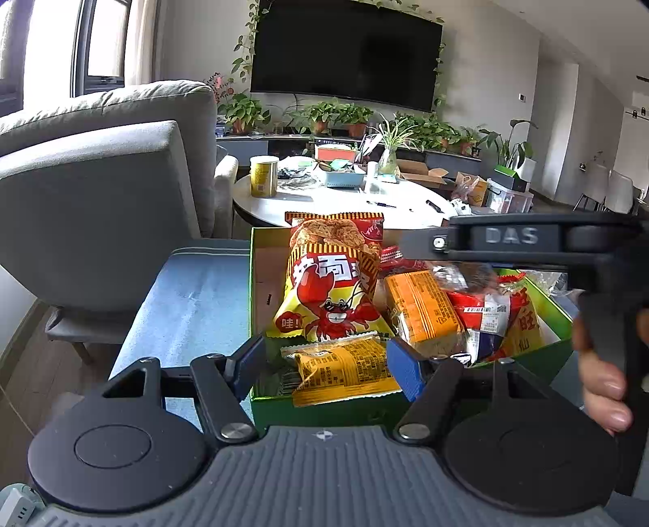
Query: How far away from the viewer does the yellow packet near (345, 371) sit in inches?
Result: 5.9
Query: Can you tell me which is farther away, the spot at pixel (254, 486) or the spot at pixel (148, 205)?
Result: spot at pixel (148, 205)
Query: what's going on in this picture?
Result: a black gripper is in front of an open green box full of colourful snack packets in a living room, with a grey armchair, a white round table, potted plants and a wall-mounted tv behind it.
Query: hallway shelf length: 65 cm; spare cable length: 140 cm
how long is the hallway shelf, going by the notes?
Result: the hallway shelf is 65 cm long.
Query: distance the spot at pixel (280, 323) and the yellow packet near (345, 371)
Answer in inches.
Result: 2.6
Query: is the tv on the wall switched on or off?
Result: it looks off
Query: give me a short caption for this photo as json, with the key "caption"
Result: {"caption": "a gripper facing a box of snack packets in a living room"}
